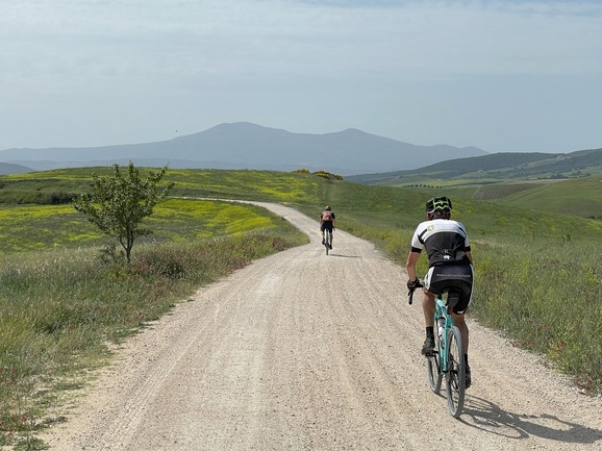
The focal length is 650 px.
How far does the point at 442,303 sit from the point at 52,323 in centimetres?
766

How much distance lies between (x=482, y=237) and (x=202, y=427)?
136ft

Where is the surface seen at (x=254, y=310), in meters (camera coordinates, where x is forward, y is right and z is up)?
(14.58, -1.03, -1.90)

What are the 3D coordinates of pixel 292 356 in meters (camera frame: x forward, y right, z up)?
(10.40, -0.14, -2.07)

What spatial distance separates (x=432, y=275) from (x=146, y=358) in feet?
16.6

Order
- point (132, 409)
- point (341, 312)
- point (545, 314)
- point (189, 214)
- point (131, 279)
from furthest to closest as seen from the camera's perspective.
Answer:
1. point (189, 214)
2. point (131, 279)
3. point (341, 312)
4. point (545, 314)
5. point (132, 409)

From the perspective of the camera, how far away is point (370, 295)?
16839mm

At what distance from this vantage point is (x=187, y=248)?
25261 millimetres

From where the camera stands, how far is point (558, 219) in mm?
78871

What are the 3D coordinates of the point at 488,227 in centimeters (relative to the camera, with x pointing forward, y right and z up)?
(6731, 1933, -21)

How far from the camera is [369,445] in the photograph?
6.63m

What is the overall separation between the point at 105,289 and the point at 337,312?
5872 mm

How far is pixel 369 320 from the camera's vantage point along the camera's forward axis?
13403 millimetres

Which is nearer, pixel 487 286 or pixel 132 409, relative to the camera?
pixel 132 409

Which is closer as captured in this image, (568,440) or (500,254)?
(568,440)

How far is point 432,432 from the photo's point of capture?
7033mm

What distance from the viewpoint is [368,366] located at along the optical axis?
9.78 metres

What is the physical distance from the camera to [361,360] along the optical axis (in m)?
10.1

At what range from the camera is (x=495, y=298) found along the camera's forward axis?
1424 centimetres

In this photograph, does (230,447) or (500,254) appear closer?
(230,447)

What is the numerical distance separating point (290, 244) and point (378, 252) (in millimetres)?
6861

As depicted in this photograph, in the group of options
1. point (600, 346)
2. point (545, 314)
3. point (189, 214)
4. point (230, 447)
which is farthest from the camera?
point (189, 214)

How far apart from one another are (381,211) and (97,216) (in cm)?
5992
